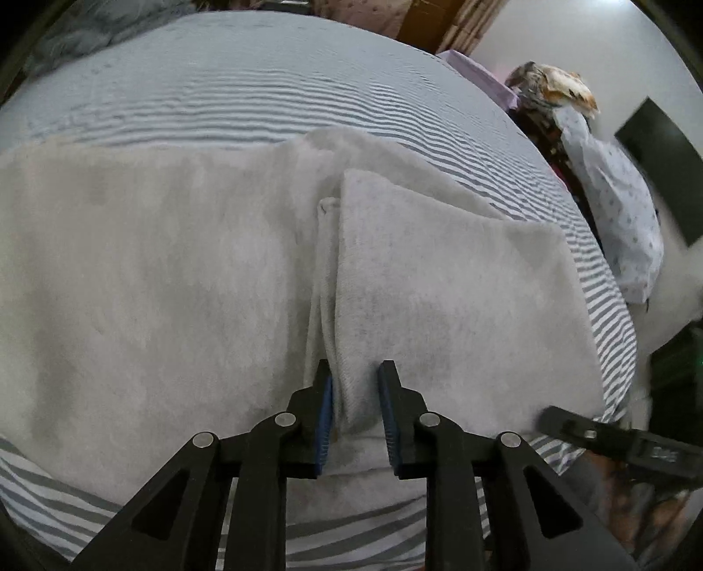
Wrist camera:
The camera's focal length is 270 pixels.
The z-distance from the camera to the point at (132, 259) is 0.12 m.
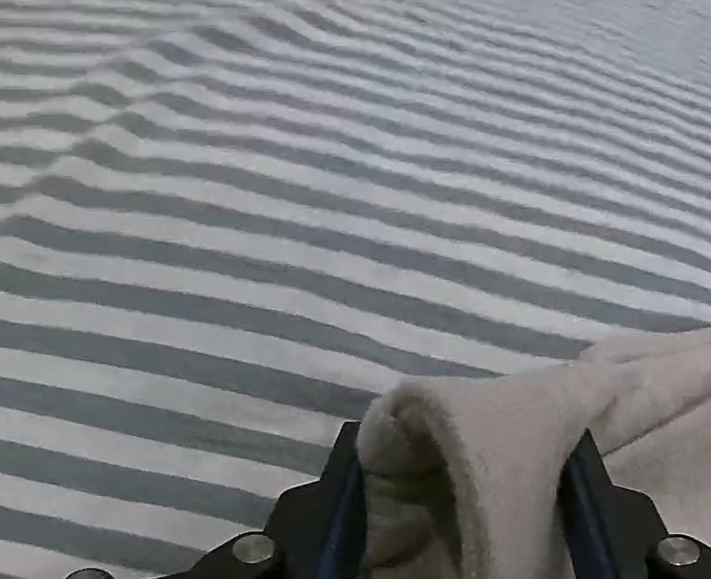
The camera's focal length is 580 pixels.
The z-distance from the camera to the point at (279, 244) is 0.18 m.
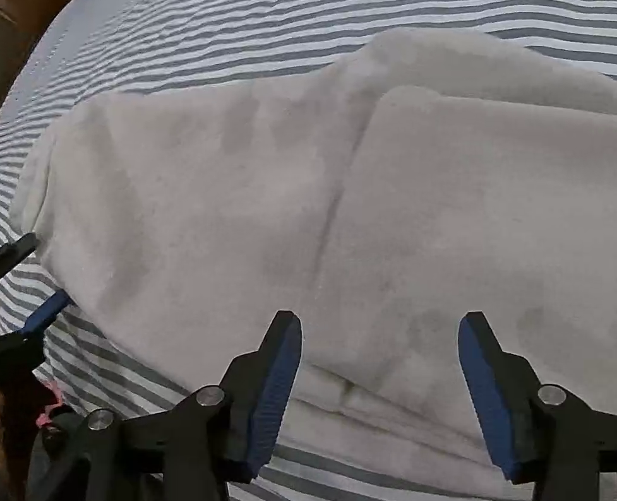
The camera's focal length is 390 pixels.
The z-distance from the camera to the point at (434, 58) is 0.20 m.
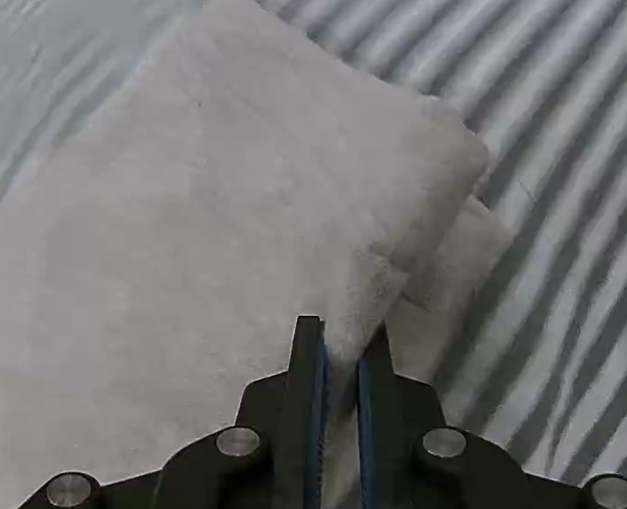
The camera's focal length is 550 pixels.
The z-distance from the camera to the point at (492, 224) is 0.15 m.
